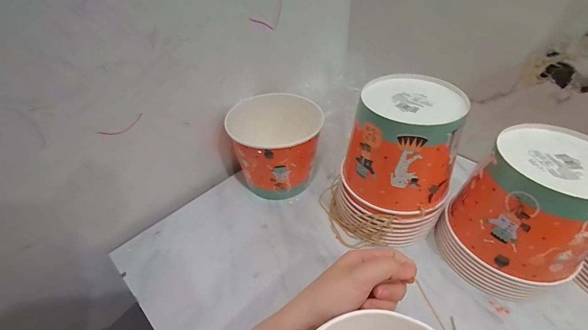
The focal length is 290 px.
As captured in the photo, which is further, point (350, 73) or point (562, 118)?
point (350, 73)

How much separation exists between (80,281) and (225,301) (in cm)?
25.1

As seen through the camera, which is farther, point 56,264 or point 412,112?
point 56,264

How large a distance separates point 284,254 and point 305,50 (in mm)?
393

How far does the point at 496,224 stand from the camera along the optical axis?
345mm

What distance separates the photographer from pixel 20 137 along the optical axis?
0.32 m

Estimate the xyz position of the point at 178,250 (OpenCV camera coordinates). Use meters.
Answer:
(-0.185, 0.136, 0.464)

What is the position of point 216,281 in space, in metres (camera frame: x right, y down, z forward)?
(-0.114, 0.170, 0.425)

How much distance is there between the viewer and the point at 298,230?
47.5 cm

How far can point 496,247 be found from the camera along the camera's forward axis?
35.5cm

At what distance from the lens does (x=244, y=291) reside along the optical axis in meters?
0.41

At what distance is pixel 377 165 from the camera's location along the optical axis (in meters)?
0.38

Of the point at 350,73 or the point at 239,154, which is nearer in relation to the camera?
the point at 239,154

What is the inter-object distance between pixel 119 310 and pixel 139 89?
1.403ft

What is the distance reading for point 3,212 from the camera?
36.3cm

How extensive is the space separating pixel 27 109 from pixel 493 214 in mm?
546

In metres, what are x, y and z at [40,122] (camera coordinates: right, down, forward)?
(-0.287, -0.049, 0.330)

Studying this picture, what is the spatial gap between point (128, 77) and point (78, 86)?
63 mm

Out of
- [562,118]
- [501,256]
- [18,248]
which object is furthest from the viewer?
[562,118]

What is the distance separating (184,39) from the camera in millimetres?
378

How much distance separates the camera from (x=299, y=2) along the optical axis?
0.52 m

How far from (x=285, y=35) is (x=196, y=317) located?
476 millimetres

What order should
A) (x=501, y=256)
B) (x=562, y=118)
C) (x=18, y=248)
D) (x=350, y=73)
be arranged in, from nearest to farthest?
1. (x=501, y=256)
2. (x=18, y=248)
3. (x=562, y=118)
4. (x=350, y=73)
